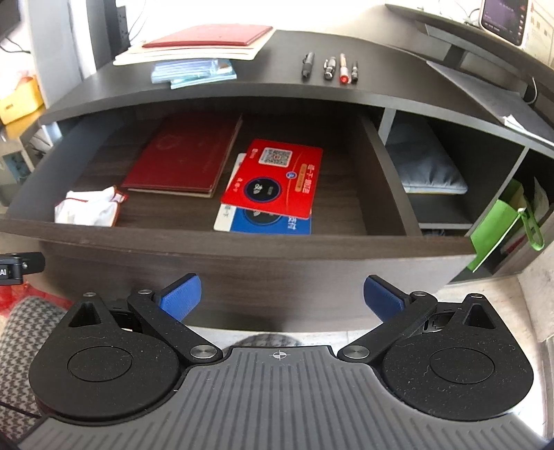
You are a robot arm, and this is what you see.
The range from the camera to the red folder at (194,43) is 249 mm.
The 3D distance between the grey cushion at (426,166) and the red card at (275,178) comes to 390 mm.
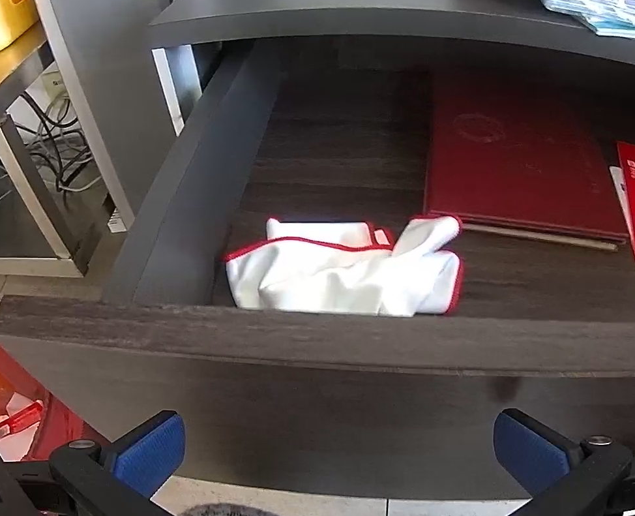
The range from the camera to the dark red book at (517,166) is 352 mm.
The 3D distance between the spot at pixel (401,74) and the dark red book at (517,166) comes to 191 mm.
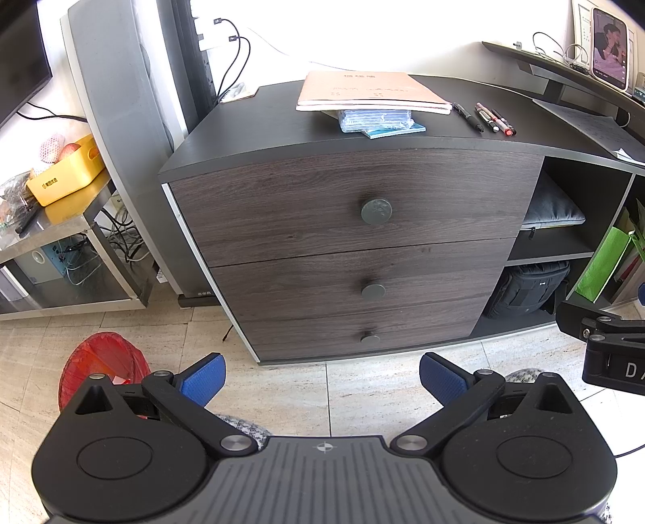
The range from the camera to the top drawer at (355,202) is 425 mm.
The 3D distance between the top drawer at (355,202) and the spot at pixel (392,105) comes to 156 mm.
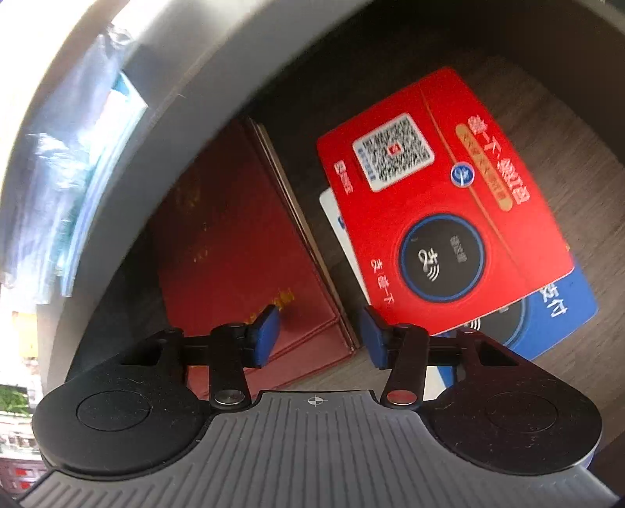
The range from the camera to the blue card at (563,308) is 117 mm.
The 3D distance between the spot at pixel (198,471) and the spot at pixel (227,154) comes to 265 mm.
